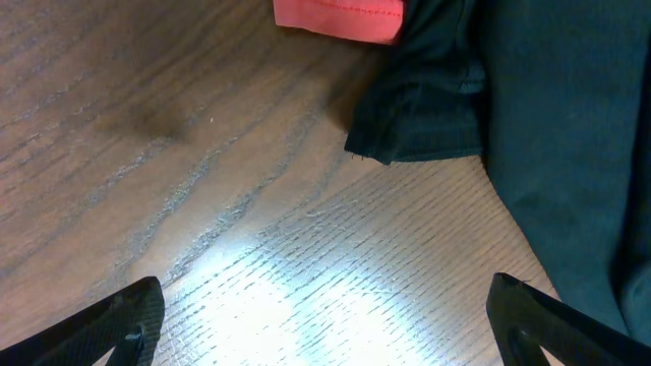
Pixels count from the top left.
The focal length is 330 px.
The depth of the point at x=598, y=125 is 165 millimeters.
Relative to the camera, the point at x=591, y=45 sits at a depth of 148 millimeters.
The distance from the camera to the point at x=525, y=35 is 138 millimeters.
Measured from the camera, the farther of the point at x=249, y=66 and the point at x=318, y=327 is the point at x=318, y=327.
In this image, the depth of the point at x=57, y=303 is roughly 155 millimeters.
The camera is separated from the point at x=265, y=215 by 165 millimeters.
